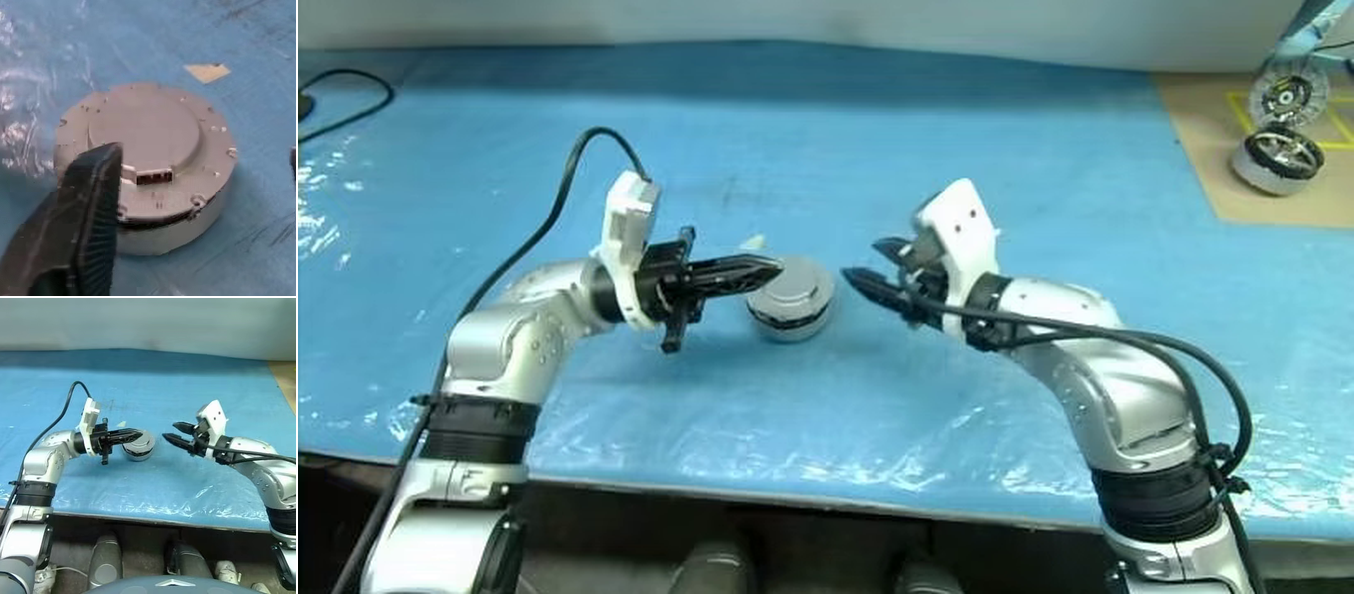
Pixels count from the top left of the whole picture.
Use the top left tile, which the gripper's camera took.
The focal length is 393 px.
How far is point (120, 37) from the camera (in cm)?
33.8
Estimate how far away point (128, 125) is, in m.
0.20
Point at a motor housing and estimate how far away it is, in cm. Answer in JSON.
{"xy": [146, 163], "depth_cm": 17.9}
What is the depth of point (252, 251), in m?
0.20
